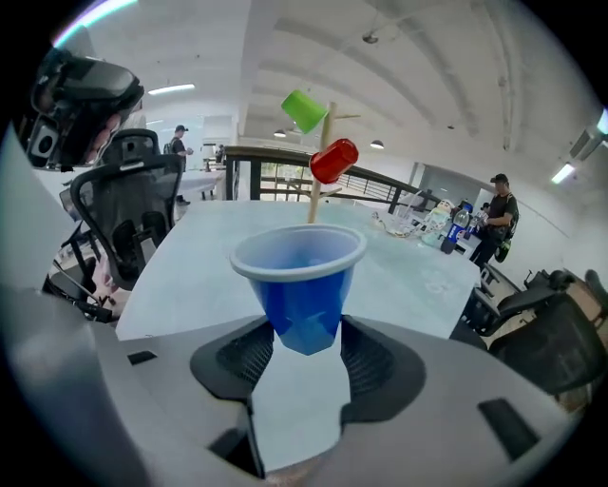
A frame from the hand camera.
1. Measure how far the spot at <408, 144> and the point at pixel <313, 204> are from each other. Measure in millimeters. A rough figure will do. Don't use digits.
six thousand nine hundred nine millimetres
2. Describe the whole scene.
A gripper holds a blue cup with a pale rim over a white table, where a wooden stand has a green cup and a red cup hanging from it. Black mesh chairs are around the table, and various items sit at its far right side. Two people in dark clothes and caps stand in the background, one on the left and one on the right.
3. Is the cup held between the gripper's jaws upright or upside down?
It is upright, with its open rim facing up.
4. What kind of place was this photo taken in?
It was taken indoors, in a bright office or workshop-like room with white walls and ceiling lights.
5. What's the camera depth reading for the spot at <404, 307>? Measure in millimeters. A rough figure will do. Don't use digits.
two hundred forty-three millimetres
